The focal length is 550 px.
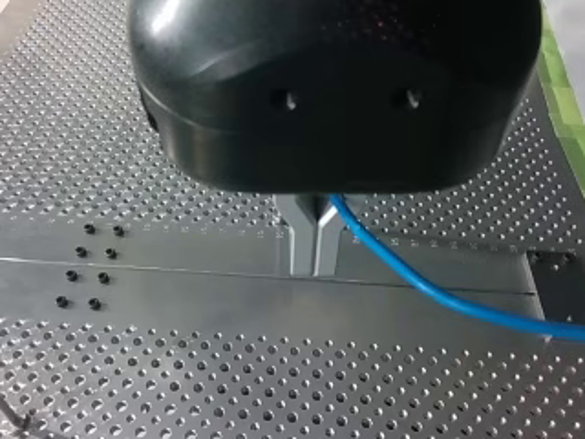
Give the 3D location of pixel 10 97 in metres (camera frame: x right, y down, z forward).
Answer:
(-0.363, -0.156, 0.710)

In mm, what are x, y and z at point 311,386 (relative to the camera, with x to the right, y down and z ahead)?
(16, 141, 466)

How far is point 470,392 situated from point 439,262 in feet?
0.450

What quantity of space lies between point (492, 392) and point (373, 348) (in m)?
0.103

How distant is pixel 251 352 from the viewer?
1.599ft

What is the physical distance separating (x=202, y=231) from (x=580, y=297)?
37.4cm

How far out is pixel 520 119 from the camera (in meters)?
0.723

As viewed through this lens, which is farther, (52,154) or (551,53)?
(551,53)

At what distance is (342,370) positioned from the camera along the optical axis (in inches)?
18.77

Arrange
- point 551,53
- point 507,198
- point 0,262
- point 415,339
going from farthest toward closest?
1. point 551,53
2. point 507,198
3. point 0,262
4. point 415,339

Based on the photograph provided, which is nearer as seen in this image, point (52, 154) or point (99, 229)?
point (99, 229)

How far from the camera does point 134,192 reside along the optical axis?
1.996 feet

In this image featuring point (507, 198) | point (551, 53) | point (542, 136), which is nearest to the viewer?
point (507, 198)

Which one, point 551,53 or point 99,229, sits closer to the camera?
point 99,229

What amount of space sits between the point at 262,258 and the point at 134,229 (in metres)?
0.139

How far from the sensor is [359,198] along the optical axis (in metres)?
0.617

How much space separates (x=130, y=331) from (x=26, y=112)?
0.361 m

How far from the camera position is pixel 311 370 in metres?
0.475

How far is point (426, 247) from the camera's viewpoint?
1.884 ft

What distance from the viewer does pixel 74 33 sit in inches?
32.22

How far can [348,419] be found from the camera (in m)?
0.448

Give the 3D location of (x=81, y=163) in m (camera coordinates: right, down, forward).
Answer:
(-0.244, -0.064, 0.636)

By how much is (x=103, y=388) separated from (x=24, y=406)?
63 millimetres
